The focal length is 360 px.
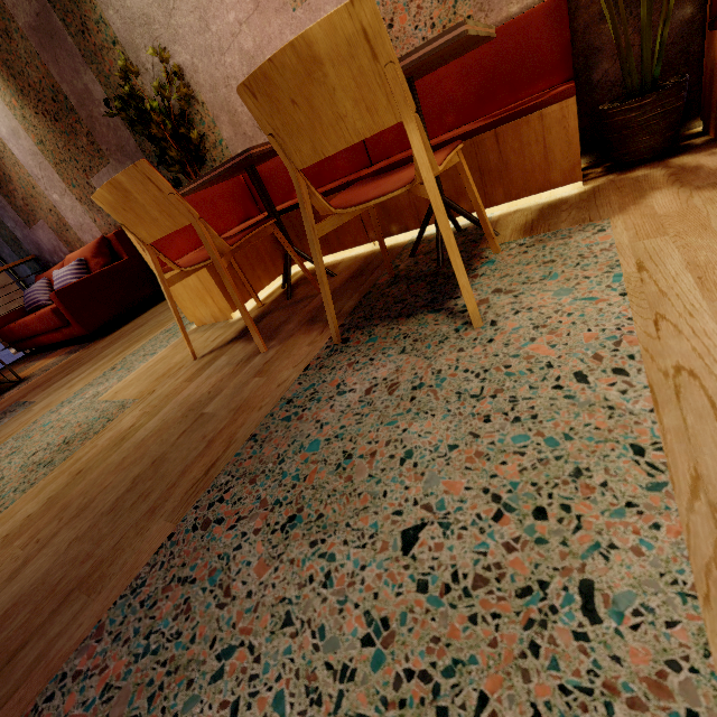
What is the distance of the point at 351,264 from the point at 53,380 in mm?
2721

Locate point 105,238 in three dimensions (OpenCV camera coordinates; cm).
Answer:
(-286, -136, 406)

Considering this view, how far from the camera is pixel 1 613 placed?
90 cm

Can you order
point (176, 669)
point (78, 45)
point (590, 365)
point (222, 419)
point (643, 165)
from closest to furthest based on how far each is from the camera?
point (176, 669) < point (590, 365) < point (222, 419) < point (643, 165) < point (78, 45)

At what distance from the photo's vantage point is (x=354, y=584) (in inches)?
24.0

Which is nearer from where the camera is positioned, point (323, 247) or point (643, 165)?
point (643, 165)

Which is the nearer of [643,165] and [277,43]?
[643,165]

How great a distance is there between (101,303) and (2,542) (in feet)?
10.9

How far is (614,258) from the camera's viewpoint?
1131 mm

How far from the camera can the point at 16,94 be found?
11.7ft

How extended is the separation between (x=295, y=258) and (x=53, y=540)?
59.1 inches

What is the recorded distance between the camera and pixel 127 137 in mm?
3338

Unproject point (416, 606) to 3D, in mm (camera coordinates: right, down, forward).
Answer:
(88, 378, 545)

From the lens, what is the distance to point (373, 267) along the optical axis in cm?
206

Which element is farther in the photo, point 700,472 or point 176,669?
point 176,669

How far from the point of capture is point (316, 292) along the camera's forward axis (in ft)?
6.85

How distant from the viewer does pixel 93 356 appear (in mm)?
3148

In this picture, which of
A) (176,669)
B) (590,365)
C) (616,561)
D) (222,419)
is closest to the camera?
(616,561)

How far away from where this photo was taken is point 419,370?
1049 mm

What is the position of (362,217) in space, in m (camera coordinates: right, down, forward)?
(0.03, -0.91, 2.31)

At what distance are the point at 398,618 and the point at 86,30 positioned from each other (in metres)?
4.40

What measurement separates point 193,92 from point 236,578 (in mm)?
3328

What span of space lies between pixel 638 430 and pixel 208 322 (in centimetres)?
242
